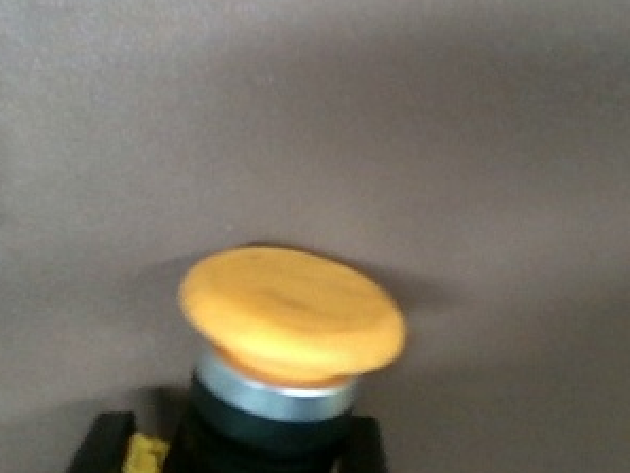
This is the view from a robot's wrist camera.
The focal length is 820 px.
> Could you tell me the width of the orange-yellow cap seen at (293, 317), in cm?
~3.8 cm
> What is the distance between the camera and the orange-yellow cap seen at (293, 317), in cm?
~14.0 cm
